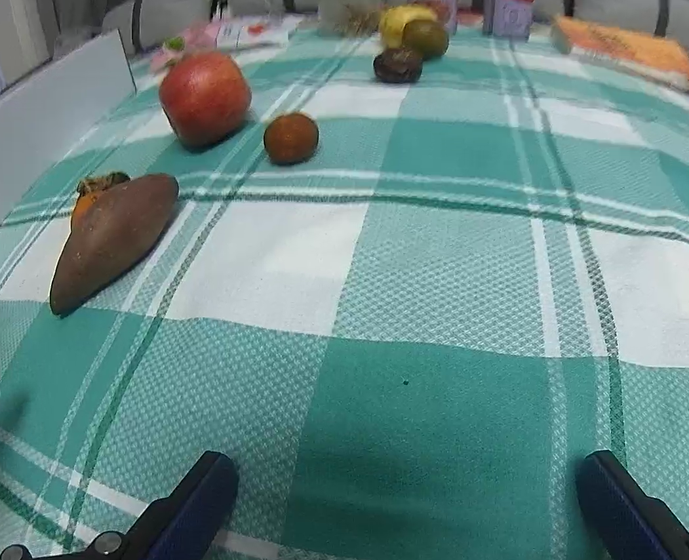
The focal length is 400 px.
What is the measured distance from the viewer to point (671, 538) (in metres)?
0.047

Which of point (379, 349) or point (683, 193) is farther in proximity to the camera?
point (683, 193)

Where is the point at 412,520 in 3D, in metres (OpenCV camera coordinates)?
(0.016, 0.063, 0.091)

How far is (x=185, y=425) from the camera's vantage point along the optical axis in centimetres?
12.0

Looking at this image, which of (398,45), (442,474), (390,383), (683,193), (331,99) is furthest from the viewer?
(398,45)

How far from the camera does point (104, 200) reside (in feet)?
0.549

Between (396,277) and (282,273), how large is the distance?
4.6 centimetres

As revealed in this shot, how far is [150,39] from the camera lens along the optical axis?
1202 mm

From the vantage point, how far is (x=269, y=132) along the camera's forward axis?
0.216m

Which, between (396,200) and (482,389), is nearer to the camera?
(482,389)

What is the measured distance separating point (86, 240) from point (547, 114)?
0.295m

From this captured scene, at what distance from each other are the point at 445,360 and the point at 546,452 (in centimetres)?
4.3

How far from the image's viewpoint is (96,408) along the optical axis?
0.420ft

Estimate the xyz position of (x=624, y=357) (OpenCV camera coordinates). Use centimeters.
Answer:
(9.7, 2.5, 11.4)

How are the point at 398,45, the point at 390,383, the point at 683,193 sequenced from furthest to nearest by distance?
the point at 398,45
the point at 683,193
the point at 390,383

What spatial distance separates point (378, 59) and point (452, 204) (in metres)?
0.196

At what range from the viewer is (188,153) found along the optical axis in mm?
261

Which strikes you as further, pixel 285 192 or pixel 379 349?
pixel 285 192

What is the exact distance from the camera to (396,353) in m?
0.129

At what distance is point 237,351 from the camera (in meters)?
0.138

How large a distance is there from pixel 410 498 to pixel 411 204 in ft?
0.423

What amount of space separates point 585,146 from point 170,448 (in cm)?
27.2

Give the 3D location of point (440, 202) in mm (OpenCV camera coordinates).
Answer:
(44, -37, 183)
